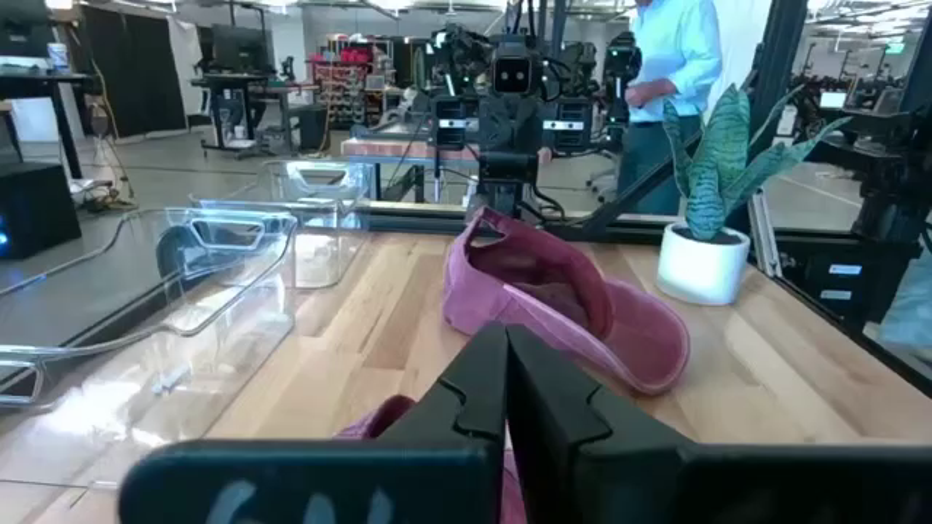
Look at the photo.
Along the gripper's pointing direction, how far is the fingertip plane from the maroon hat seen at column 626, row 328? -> 312 mm.
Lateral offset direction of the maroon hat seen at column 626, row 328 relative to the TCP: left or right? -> Right.
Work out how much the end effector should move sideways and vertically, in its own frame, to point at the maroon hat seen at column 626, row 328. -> 141 mm to the right, 157 mm down.
